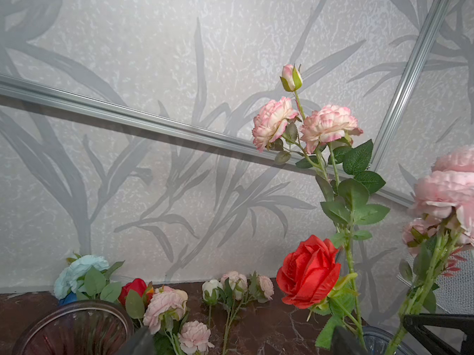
With x set to the red rose located at (x=307, y=275)'s center column, would img[:, x:] contain the dark vase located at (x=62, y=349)'s center?
Answer: no
If the gripper shifted slightly right, as seen from its camera, would its distance to the dark vase become larger or smaller?
Answer: larger
If the red rose located at (x=307, y=275) switched sides relative to the gripper, would it end up on the camera's right?
Answer: no
